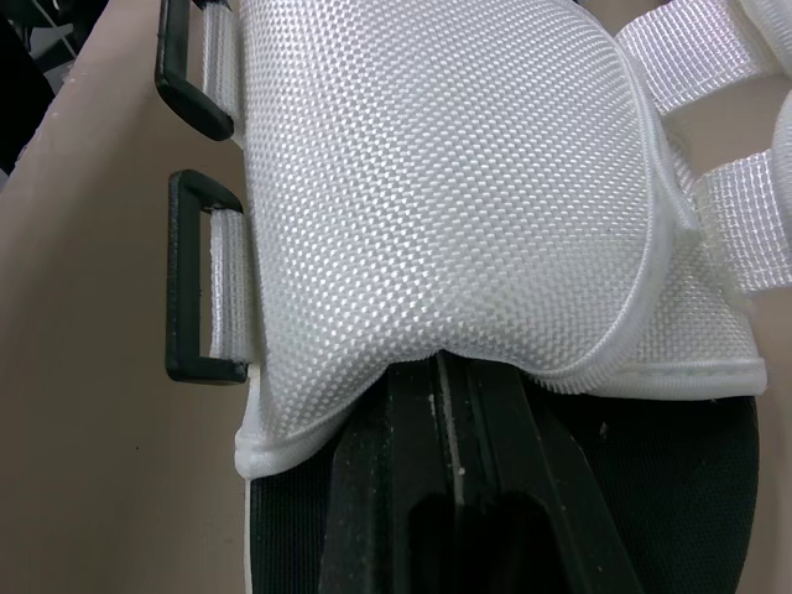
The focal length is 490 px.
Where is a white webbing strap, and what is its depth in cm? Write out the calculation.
Pixel: (738, 198)
Endpoints: (731, 163), (758, 291)
Apparent size = sqrt((758 - 731)^2 + (291 - 163)^2) = 131 px
Actual size ≈ 2.6 cm
Distance from the camera = focal length * actual size / apparent size = 490 * 2.6 / 131 = 9.7 cm
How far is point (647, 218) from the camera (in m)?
0.086
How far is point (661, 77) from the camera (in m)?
0.106
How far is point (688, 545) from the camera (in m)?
0.091
